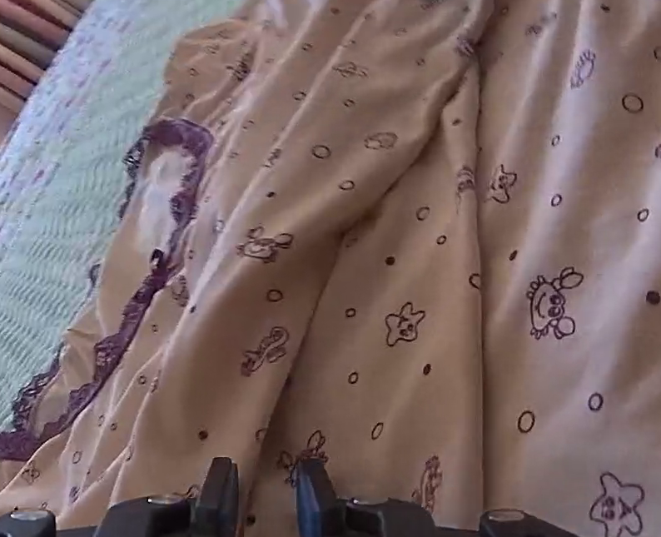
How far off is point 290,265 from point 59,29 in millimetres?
2318

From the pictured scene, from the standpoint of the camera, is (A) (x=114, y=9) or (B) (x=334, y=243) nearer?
(B) (x=334, y=243)

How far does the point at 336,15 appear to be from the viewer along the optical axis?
0.901 feet

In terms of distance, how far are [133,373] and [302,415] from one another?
111 millimetres

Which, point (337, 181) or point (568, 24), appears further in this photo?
point (337, 181)

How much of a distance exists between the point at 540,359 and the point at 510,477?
2.7 centimetres

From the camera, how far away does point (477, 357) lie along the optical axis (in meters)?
0.145

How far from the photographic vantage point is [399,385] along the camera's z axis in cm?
16.0

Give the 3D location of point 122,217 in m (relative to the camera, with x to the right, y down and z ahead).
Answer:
(-0.133, -0.034, 0.386)

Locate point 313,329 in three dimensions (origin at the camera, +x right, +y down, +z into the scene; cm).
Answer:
(-0.5, 1.9, 19.2)

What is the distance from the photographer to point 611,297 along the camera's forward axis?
124mm

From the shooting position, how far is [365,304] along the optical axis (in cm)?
18.7

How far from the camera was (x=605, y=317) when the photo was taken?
12.2 cm

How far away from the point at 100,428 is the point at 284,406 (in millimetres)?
119

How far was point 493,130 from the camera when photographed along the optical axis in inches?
7.49

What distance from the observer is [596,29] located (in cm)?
17.0

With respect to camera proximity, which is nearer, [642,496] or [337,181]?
[642,496]
